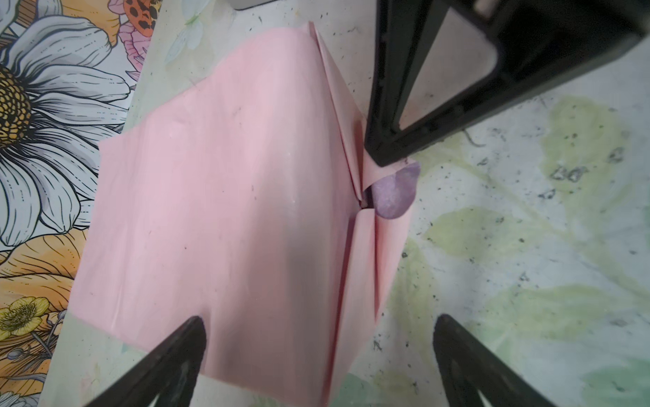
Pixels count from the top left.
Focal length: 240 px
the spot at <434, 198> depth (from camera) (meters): 0.138
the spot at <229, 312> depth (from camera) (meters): 0.097
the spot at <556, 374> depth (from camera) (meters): 0.106
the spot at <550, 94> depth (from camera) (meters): 0.120
